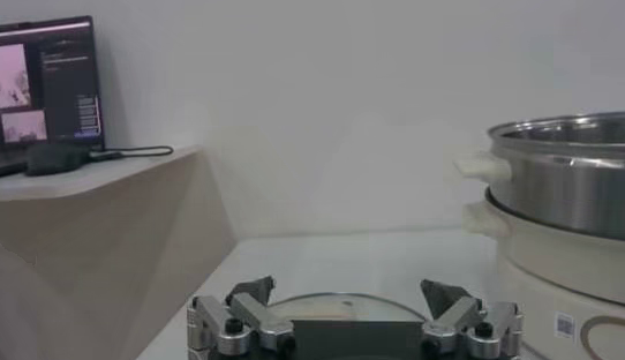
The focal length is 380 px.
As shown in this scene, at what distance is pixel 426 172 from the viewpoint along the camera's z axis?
2.372 feet

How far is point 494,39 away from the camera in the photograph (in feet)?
2.16

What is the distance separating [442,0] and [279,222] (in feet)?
1.70

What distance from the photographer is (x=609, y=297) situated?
299 millimetres

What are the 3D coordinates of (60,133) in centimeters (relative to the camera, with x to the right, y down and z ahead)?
(-50.0, -9.2, 77.9)

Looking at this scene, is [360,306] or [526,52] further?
[526,52]

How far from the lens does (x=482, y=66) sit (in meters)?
0.67

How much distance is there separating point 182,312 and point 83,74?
1.692 feet

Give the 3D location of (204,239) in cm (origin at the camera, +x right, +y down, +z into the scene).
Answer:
(-23.5, 13.0, 84.0)

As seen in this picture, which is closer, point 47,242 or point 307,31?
point 307,31

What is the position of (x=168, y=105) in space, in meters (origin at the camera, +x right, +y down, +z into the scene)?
(-0.291, -0.150, 0.791)

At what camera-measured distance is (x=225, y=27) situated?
0.74 metres

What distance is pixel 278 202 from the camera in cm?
79.0

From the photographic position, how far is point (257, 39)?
733 millimetres

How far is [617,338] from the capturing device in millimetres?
299

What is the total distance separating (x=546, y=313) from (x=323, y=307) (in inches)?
10.69

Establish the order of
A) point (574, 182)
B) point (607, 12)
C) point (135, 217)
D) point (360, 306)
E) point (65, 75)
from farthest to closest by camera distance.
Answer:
point (135, 217) > point (65, 75) > point (607, 12) > point (360, 306) > point (574, 182)

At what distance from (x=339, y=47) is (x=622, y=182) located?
535 millimetres

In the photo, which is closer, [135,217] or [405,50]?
[405,50]

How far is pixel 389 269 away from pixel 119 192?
2.009ft

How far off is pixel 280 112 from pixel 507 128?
0.42 m

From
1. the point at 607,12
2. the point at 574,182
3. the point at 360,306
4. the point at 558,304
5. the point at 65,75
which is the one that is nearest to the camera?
the point at 574,182

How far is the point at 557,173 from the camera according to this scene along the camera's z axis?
12.14 inches
